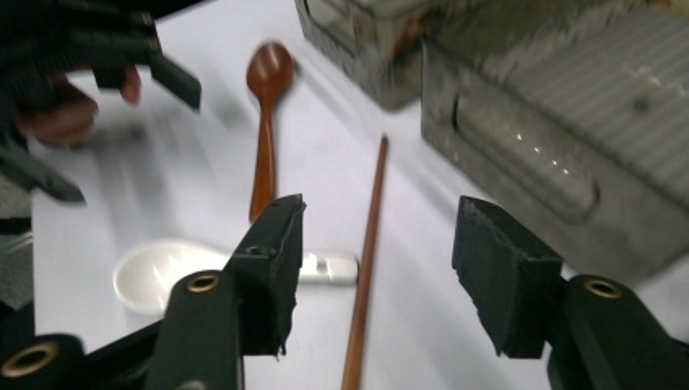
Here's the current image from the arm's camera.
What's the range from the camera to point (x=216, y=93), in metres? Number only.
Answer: 0.318
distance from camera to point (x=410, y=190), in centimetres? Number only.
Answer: 22.4
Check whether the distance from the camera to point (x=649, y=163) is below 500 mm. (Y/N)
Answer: Y
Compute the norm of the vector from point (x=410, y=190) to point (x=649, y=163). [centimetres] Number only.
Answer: 14.0
